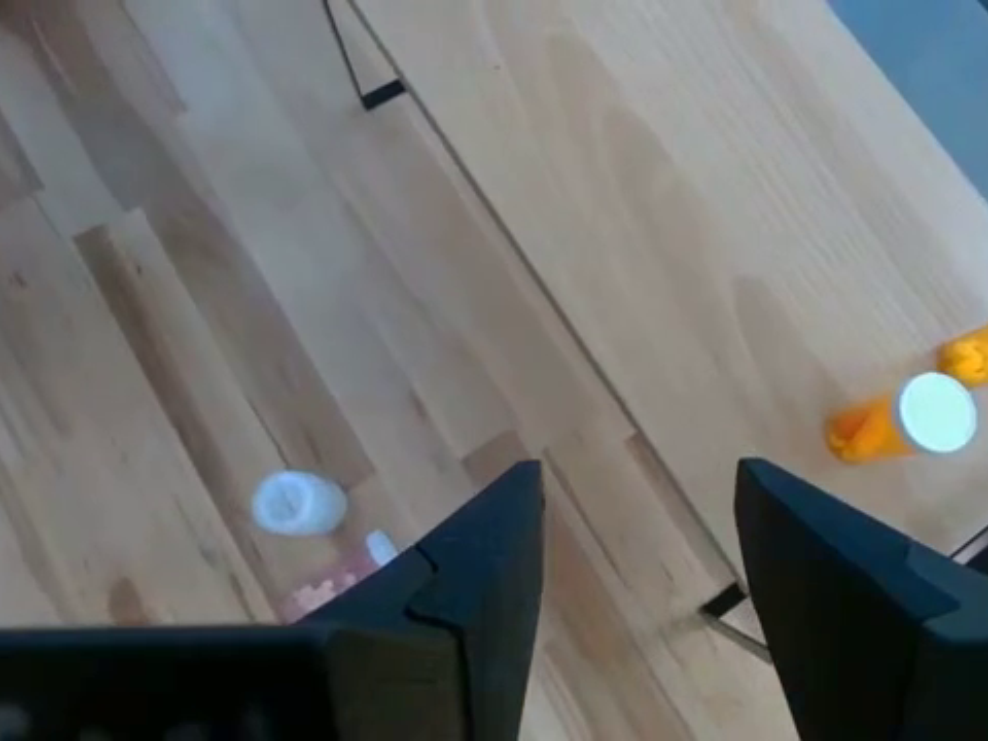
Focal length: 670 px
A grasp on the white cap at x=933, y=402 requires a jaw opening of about 27 millimeters.
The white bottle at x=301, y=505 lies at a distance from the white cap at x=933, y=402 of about 290 millimeters.
